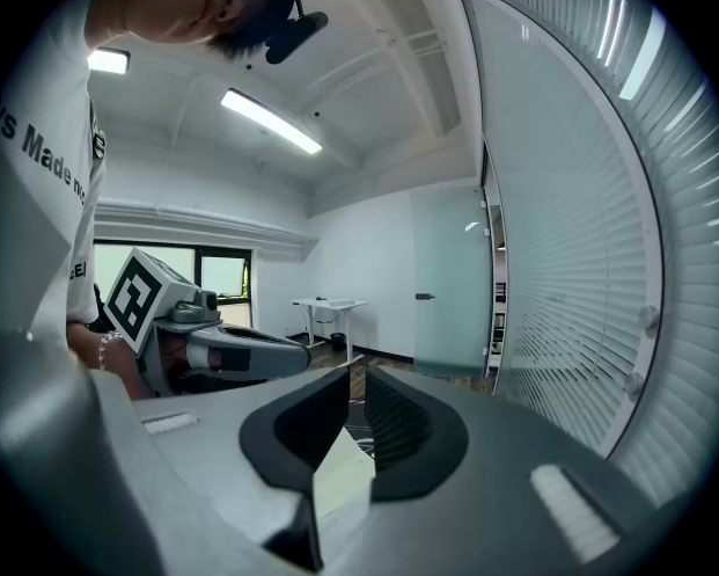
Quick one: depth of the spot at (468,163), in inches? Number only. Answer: 70.3
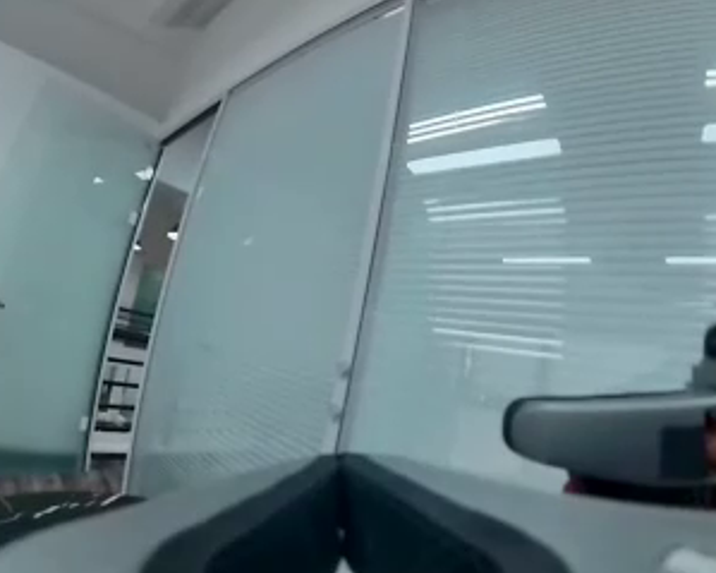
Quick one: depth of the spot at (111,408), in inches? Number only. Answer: 91.8
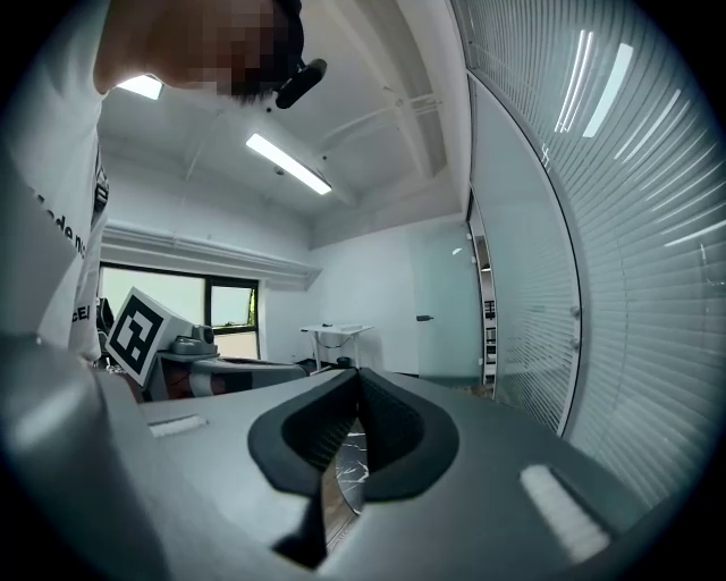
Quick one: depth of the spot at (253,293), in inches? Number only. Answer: 117.8
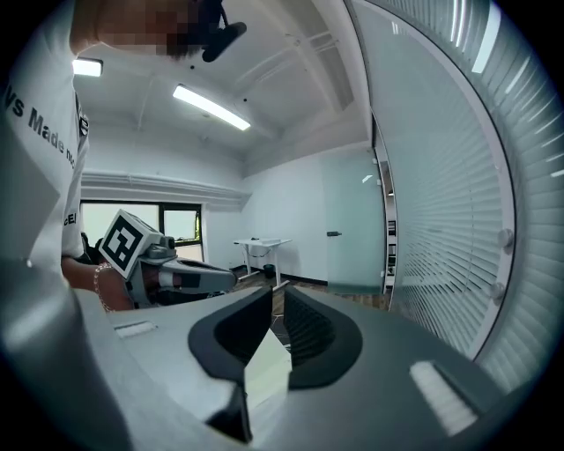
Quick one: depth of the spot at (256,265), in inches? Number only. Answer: 131.2
